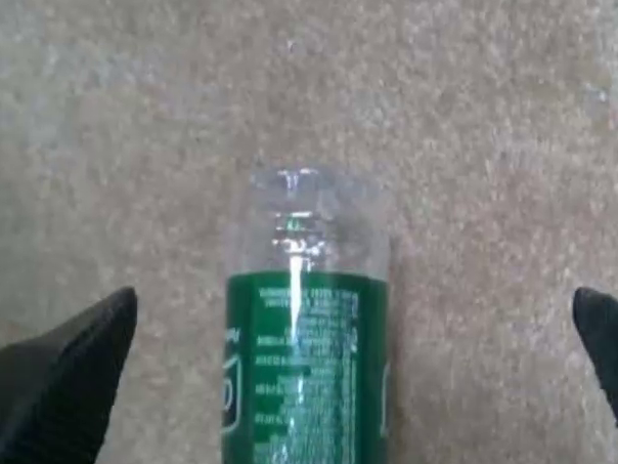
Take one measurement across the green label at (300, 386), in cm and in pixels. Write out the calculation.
True size ≈ 5.6 cm
Edges: (224, 386), (386, 387)
Size in the image = √((386 − 224)² + (387 − 386)²) = 162 px
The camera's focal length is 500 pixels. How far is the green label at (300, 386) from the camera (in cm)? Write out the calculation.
Depth = focal length × true size / size in the image = 500 × 5.6 / 162 = 17.3 cm
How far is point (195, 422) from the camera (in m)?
0.218
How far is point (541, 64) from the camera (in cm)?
23.4
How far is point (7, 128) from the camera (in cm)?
23.0
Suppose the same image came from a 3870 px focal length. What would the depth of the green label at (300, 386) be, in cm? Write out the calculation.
Depth = focal length × true size / size in the image = 3870 × 5.6 / 162 = 133.8 cm
